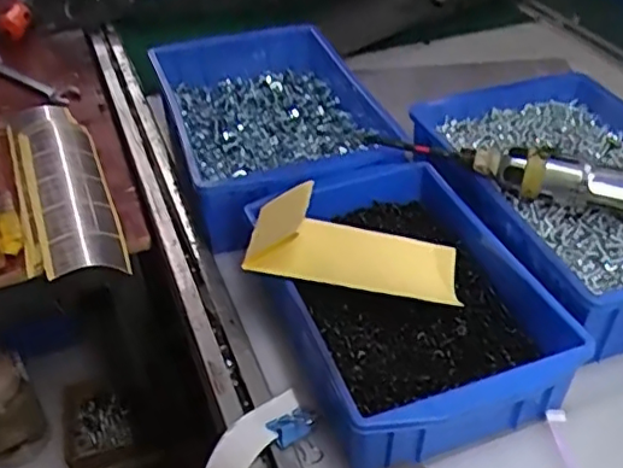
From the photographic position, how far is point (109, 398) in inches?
41.94

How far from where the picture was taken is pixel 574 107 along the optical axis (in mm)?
685

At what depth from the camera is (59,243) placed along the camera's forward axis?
0.643 m

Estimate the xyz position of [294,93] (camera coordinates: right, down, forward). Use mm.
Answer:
(-19, -159, 772)

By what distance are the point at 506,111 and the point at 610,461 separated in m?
0.347

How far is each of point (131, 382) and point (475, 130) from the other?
83.6 cm

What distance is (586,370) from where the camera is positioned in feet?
1.692

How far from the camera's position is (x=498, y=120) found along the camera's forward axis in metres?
0.671

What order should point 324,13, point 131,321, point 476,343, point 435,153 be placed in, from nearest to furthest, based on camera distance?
point 476,343 < point 435,153 < point 324,13 < point 131,321

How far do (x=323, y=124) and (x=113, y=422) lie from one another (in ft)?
2.028

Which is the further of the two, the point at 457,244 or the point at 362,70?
the point at 362,70

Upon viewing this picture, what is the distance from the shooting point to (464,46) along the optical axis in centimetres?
93.8

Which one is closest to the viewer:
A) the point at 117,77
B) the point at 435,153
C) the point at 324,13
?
the point at 435,153

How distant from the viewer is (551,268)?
1.671 ft

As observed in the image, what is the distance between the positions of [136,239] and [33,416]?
0.484 metres

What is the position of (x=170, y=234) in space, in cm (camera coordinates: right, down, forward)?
(-13.3, 0.1, 64.4)

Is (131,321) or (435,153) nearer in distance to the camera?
(435,153)

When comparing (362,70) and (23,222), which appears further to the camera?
(362,70)

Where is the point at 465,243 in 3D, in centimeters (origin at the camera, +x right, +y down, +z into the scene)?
(12.7, 0.7, 56.2)

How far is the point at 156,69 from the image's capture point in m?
0.734

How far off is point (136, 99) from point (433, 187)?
41.6cm

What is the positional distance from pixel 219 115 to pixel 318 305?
0.309 m

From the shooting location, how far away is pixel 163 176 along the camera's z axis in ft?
2.381
